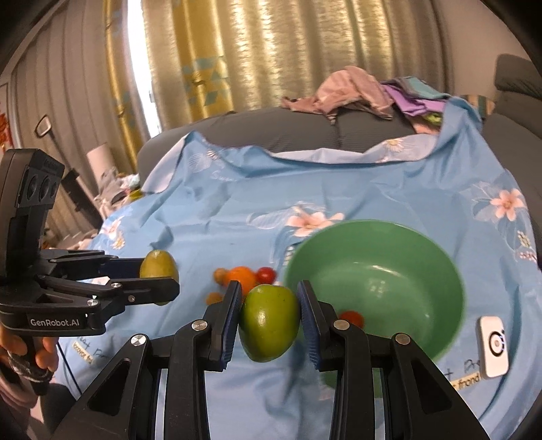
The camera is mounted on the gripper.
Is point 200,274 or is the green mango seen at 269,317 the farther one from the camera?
point 200,274
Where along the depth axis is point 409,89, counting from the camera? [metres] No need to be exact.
0.41
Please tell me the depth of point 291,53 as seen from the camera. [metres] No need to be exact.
0.75
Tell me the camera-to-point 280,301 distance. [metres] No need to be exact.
0.10
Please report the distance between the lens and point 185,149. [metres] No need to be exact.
0.63
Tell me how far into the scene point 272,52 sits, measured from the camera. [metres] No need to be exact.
0.76
